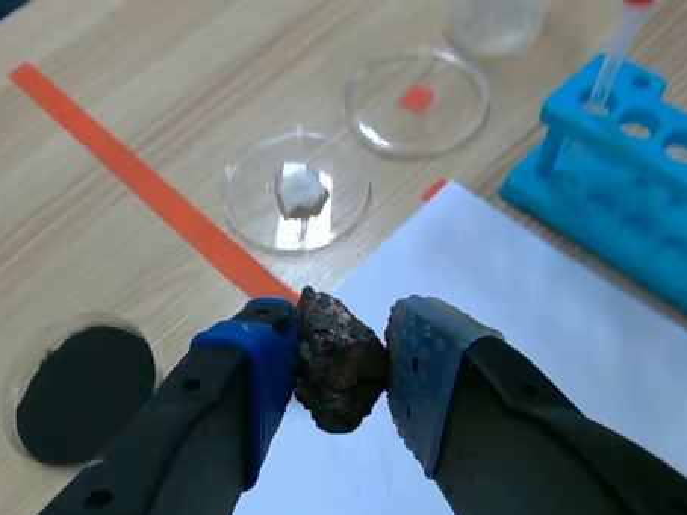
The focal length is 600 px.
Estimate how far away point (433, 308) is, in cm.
13.0
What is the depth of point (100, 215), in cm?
38.1
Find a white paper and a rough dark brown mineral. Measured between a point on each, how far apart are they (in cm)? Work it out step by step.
White paper: at (603, 349), depth: about 29.7 cm
Rough dark brown mineral: at (336, 382), depth: about 13.4 cm
Gap across the image: about 14.7 cm
Depth gap = 29.7 - 13.4 = 16.3 cm
Distance = sqrt(gap across the image^2 + depth gap^2) = sqrt(14.7^2 + 16.3^2) = 21.9 cm
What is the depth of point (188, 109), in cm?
41.2
